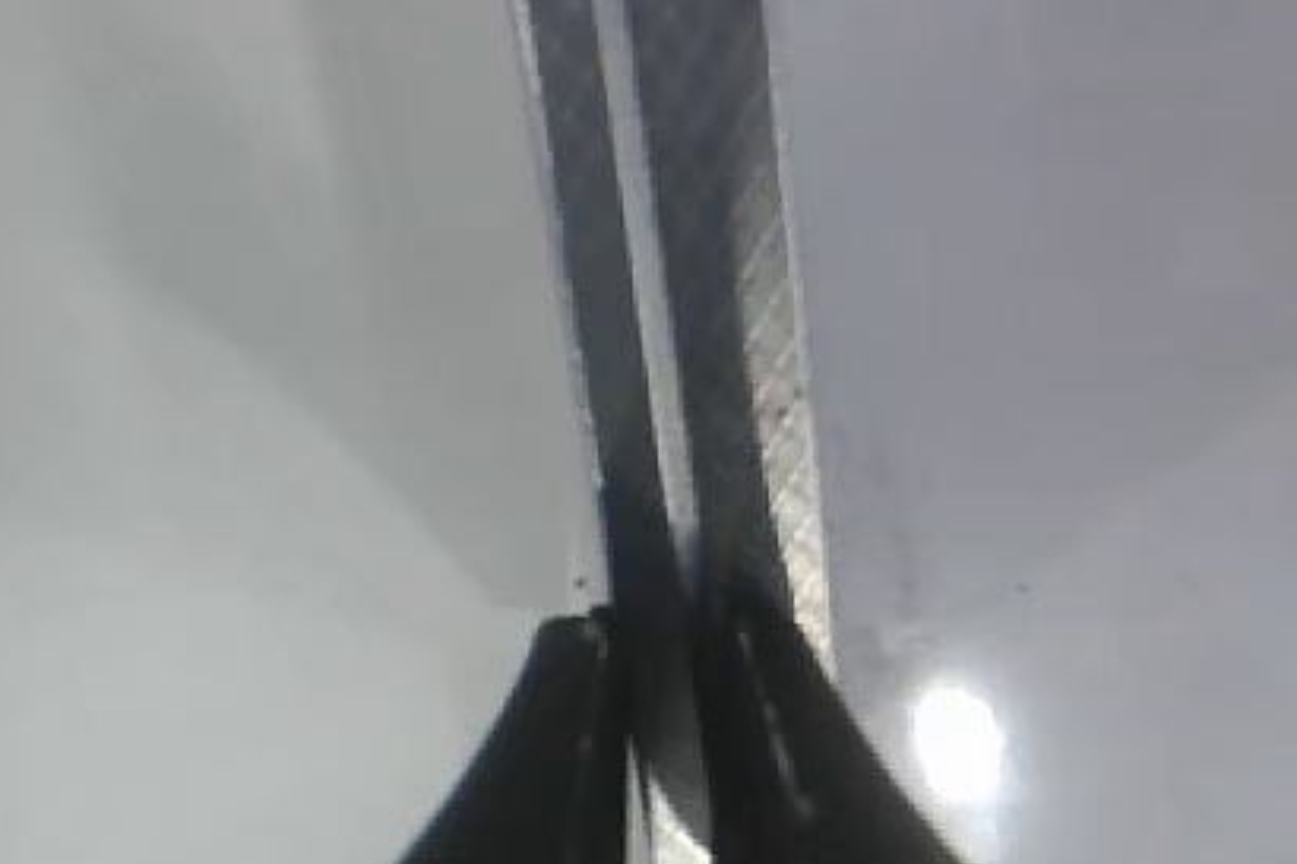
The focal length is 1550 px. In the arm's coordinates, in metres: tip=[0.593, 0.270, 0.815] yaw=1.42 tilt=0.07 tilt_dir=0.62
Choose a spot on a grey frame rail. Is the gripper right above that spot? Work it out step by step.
Grey frame rail: at (643, 99)
Spot straight below the gripper: (655, 572)
Offset right in the picture ≈ -0.001 m
Offset up in the picture ≈ 0.042 m
Picture right, in the arm's axes = (cos(yaw), sin(yaw)) = (cos(1.42), sin(1.42)) = (0.150, 0.989)
Picture up, in the arm's axes = (-sin(yaw), cos(yaw)) = (-0.989, 0.150)
Move = offset right × picture right + offset up × picture up = -0.001 × (0.150, 0.989) + 0.042 × (-0.989, 0.150) = (-0.042, 0.005) m
Target = tip + move = (0.593, 0.270) + (-0.042, 0.005) = (0.551, 0.275) m
Length of the move = √((-0.042)² + 0.005²) = 0.042 m
Lined up (within 0.02 m)? 0.042 ≥ 0.02, so no
